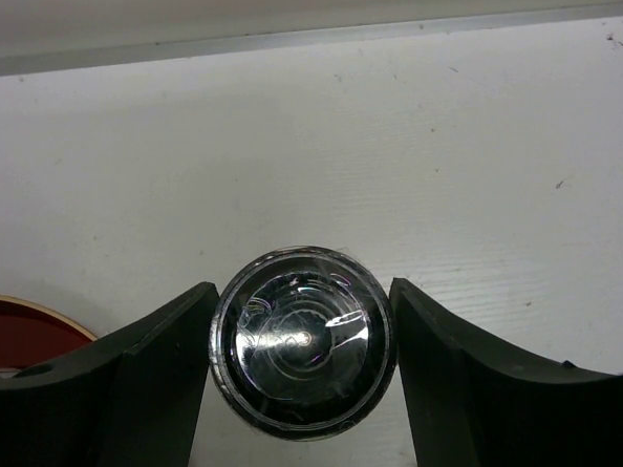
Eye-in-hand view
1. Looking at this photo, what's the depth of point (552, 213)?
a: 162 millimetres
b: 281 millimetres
b
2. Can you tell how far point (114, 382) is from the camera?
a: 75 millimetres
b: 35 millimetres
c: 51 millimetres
a
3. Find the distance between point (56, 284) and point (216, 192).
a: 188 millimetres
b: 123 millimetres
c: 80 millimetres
b
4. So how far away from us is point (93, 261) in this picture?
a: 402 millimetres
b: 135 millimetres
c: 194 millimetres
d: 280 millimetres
d
